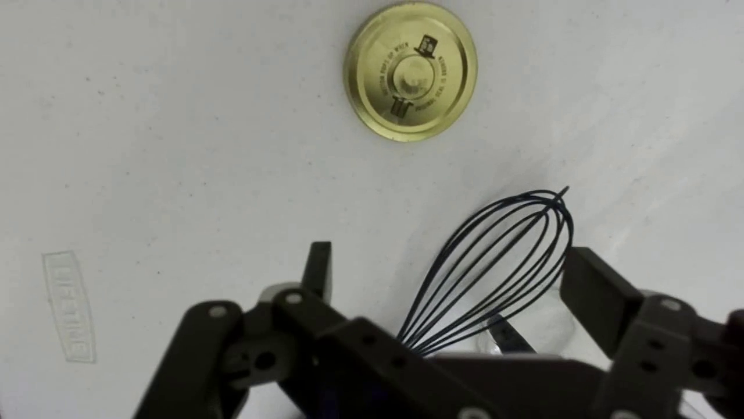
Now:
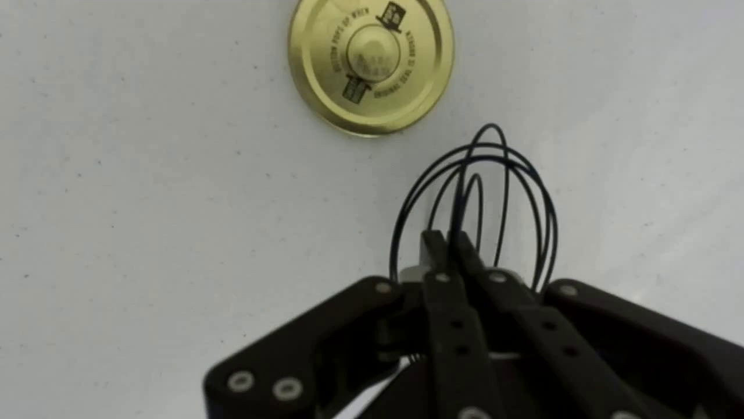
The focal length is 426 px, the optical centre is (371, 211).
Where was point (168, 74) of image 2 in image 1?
[251, 109]
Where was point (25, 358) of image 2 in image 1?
[163, 329]
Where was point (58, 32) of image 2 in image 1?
[165, 87]
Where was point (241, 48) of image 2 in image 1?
[306, 81]
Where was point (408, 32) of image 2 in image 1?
[440, 57]
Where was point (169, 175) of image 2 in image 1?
[258, 186]
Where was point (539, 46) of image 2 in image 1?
[544, 49]
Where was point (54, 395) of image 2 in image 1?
hidden
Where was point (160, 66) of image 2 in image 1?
[244, 103]
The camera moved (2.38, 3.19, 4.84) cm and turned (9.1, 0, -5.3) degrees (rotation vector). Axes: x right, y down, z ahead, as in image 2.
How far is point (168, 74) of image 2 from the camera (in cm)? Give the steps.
Match in image 1: (251, 109)
Lens distortion: small
With the camera's turn undone = (251, 109) rotated by (-9.1, 0, 5.3) degrees = (261, 168)
Disparity in y = 168 - 74 = 94 px
Pixels from centre = 168 - 211 = -43 px
Depth = (focal length * move down - pixels from centre * move ahead) / disparity = (426 * 3.19 - (-43) * 4.84) / 94 = (1358.94 - (-208.12)) / 94 = 1567.06 / 94 = 16.7 cm
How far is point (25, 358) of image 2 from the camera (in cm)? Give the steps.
Match in image 1: (163, 329)
Lens distortion: small
With the camera's turn undone = (163, 329) rotated by (-9.1, 0, 5.3) degrees = (138, 384)
Disparity in x = 138 - 25 = 113 px
Pixels from centre = 138 - 371 = -233 px
Depth = (focal length * move right - pixels from centre * move ahead) / disparity = (426 * 2.38 - (-233) * 4.84) / 113 = (1013.88 - (-1127.72)) / 113 = 2141.6 / 113 = 19.0 cm
